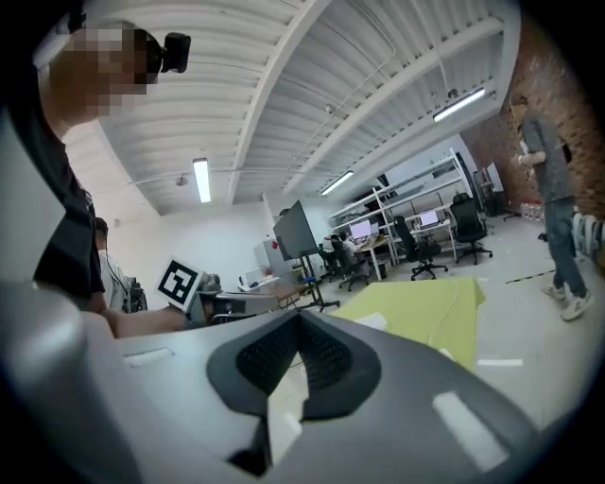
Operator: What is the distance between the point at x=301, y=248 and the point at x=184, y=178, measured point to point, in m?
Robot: About 1.980 meters, straight-line.
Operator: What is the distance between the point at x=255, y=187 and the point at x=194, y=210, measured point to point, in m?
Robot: About 1.533 meters, straight-line.
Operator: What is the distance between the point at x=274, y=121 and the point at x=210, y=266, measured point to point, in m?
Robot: About 2.932 meters, straight-line.
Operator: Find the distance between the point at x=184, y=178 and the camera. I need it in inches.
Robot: I'd estimate 63.3 inches.
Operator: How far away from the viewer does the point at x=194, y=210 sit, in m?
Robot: Maybe 2.771 meters.
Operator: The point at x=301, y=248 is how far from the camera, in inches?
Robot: About 79.6 inches from the camera.
